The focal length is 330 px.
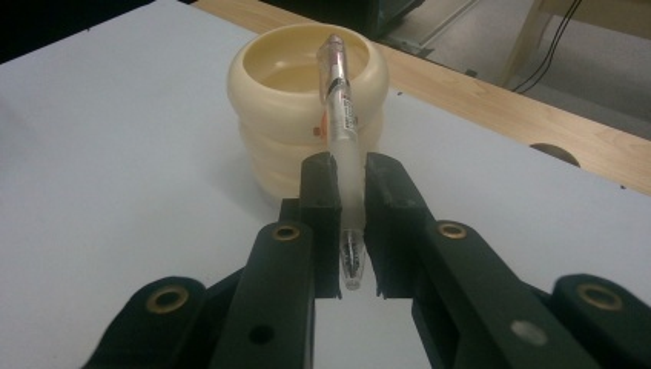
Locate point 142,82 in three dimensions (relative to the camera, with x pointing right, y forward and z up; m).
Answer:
(-0.195, 0.355, 0.111)

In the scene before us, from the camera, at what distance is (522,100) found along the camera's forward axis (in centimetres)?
36.0

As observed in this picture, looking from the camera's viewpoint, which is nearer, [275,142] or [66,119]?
[275,142]

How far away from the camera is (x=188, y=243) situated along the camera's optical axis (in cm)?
23.4

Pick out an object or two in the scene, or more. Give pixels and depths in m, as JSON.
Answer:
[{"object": "pen", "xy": [343, 131], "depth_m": 0.109}, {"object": "table", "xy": [115, 191], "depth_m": 0.264}]

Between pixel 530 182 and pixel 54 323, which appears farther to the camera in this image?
pixel 530 182

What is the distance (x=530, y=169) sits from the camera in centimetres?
27.4

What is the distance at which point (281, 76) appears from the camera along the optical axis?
0.251 m

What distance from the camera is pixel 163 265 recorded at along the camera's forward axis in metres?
0.224

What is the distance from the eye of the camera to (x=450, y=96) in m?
0.367

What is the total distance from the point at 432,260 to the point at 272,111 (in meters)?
0.135

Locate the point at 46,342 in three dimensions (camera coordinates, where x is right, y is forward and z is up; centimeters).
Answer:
(-16.3, 19.5, -9.2)

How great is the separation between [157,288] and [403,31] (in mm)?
1900

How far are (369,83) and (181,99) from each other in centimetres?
22.4

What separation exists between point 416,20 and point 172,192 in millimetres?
1886

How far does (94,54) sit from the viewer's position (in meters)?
0.393

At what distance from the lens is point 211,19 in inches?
17.34

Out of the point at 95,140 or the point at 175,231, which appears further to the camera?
the point at 95,140
